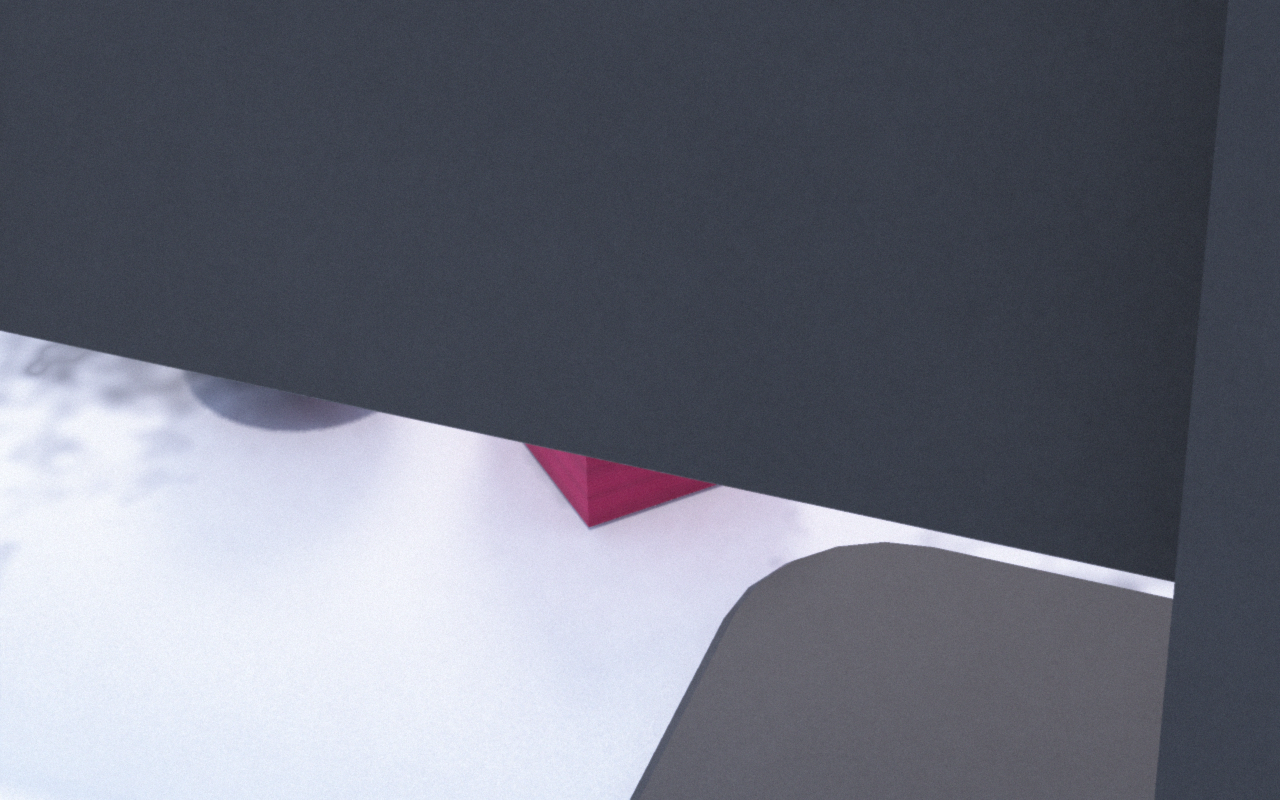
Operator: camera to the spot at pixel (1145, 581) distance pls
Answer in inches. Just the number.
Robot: 21.8
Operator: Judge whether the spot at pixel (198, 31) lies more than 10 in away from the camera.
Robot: yes
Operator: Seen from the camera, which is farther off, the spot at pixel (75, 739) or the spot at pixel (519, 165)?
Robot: spot at pixel (75, 739)
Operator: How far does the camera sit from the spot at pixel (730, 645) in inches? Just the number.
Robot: 20.8
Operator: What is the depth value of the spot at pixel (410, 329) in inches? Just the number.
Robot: 17.2
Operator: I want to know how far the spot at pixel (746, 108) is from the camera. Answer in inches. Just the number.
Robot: 15.7
